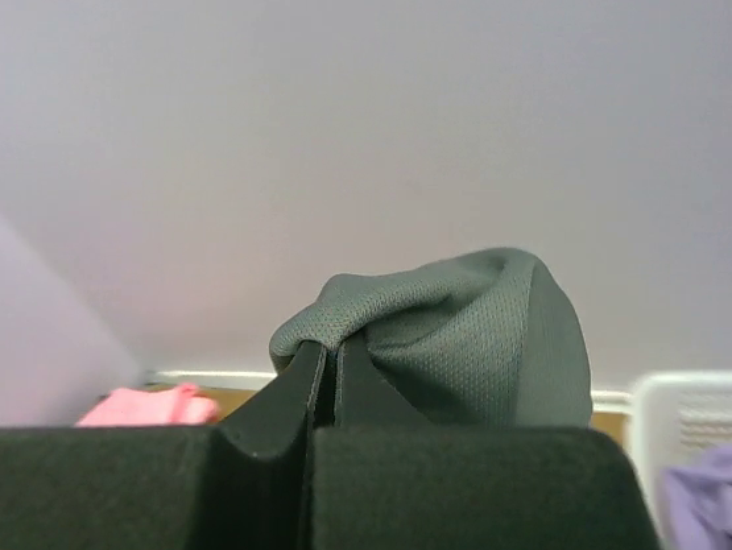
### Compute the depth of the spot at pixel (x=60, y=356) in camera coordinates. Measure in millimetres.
approximately 859 millimetres

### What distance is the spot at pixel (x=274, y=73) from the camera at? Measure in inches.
approximately 19.0 inches

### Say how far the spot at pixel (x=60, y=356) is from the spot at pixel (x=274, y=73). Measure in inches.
approximately 26.0 inches

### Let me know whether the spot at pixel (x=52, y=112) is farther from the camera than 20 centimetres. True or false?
true

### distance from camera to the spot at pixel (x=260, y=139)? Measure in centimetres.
approximately 54.2 centimetres

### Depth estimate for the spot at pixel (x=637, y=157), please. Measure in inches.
approximately 17.3 inches

